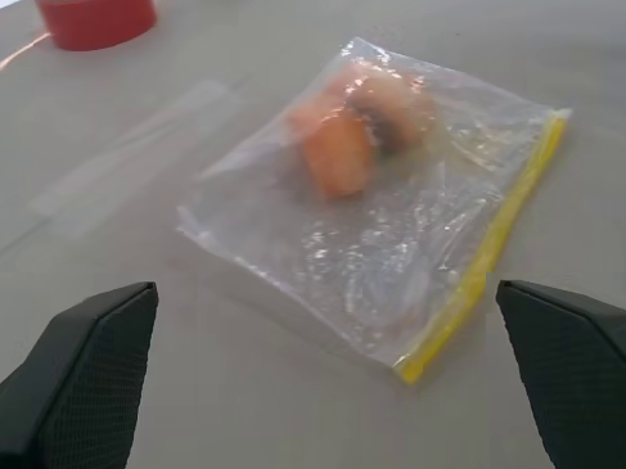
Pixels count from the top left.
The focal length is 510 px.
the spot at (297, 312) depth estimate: 0.223 m
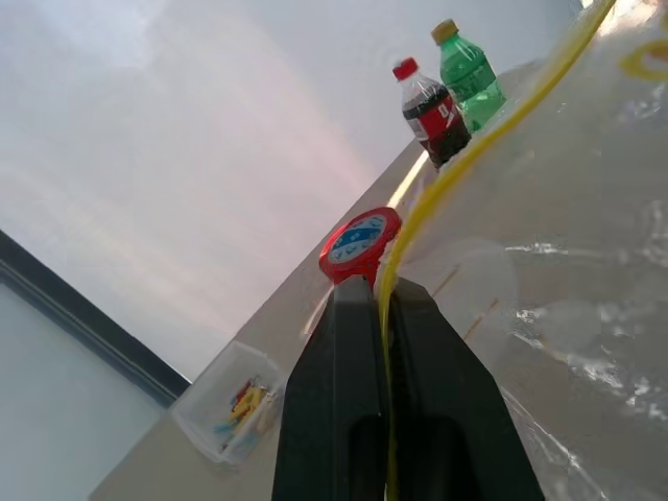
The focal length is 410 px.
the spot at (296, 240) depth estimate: 0.841 m
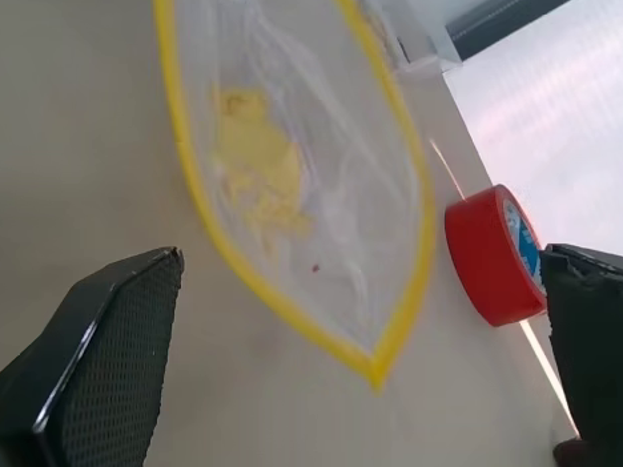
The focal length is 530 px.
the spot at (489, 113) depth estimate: 0.797 m
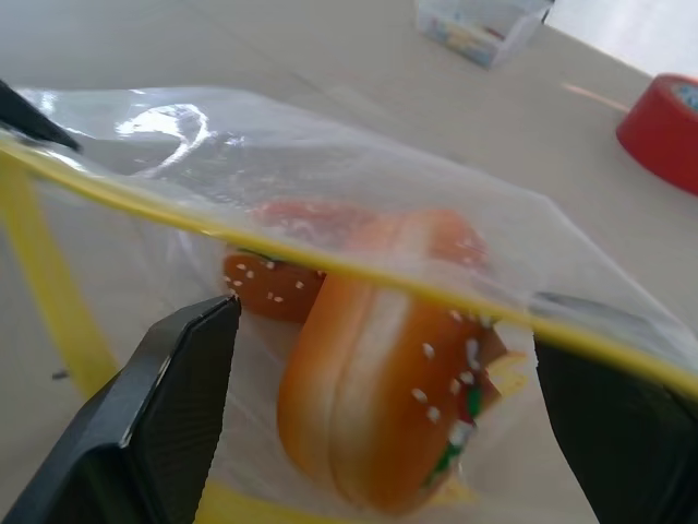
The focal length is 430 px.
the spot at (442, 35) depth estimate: 0.389 m
